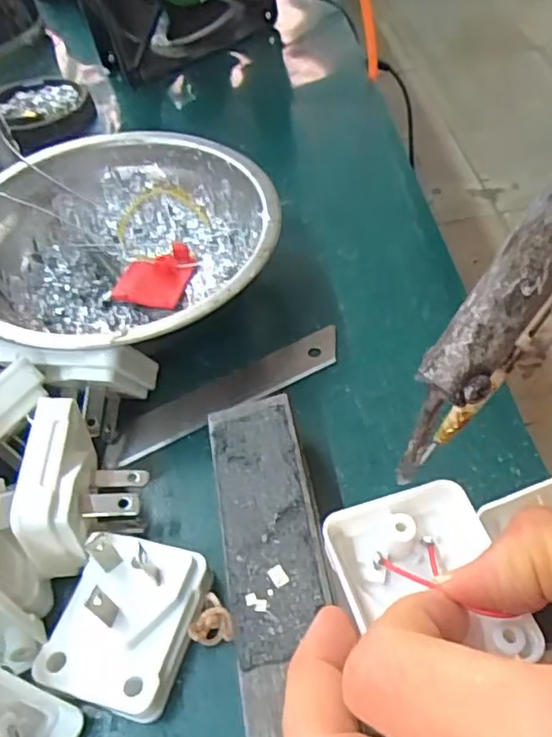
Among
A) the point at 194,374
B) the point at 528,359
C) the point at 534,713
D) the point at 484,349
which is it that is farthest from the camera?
the point at 528,359

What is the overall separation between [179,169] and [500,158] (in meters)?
1.53

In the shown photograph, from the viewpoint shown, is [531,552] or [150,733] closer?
[531,552]

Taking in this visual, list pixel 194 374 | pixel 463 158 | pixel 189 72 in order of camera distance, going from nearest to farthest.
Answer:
pixel 194 374
pixel 189 72
pixel 463 158

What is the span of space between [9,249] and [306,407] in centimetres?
15.0

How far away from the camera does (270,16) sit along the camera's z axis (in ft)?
1.50

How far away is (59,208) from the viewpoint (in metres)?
0.30

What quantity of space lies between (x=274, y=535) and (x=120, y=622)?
50mm

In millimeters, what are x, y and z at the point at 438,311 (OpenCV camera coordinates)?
(67, -23, 257)

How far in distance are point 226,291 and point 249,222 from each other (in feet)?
0.19

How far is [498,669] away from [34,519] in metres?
0.13

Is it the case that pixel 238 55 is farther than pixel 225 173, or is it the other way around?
pixel 238 55

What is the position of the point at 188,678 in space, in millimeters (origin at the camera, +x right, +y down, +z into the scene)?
(-25, 88, 172)

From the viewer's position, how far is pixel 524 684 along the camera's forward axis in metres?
0.09

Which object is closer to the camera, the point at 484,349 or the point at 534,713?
the point at 534,713

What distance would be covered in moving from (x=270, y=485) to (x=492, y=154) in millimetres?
1636

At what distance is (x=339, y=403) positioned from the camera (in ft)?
0.76

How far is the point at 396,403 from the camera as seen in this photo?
8.94 inches

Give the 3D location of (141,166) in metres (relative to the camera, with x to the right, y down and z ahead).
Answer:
(-0.061, -0.092, 0.300)

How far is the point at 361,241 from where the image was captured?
0.960ft

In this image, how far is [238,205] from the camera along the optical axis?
0.28 m

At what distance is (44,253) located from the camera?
291mm

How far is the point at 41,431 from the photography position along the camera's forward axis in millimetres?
193
